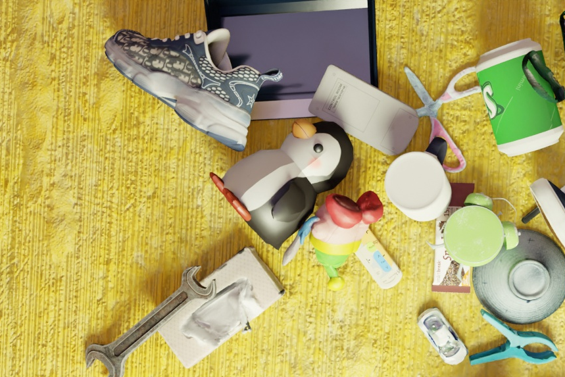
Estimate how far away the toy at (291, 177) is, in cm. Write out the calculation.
Opposite edges: (241, 217), (339, 125)
Physical size ≈ 18.5 cm
Size in pixels = √((339 - 241)² + (217 - 125)²) = 134 px
Focal length ≈ 600 px
Depth = focal length × physical size / size in pixels = 600 × 18.5 / 134 = 82.8 cm
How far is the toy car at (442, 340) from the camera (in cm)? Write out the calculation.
Opposite edges: (423, 311), (461, 362)
Physical size ≈ 9.0 cm
Size in pixels = √((461 - 423)² + (362 - 311)²) = 64 px
Depth = focal length × physical size / size in pixels = 600 × 9.0 / 64 = 84.4 cm
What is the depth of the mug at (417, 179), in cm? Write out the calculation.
Opposite edges: (434, 138), (434, 219)
Physical size ≈ 11.0 cm
Size in pixels = 219 - 138 = 81 px
Depth = focal length × physical size / size in pixels = 600 × 11.0 / 81 = 81.5 cm
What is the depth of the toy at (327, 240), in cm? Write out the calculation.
Opposite edges: (378, 197), (328, 286)
Physical size ≈ 13.9 cm
Size in pixels = √((378 - 328)² + (286 - 197)²) = 102 px
Depth = focal length × physical size / size in pixels = 600 × 13.9 / 102 = 81.8 cm
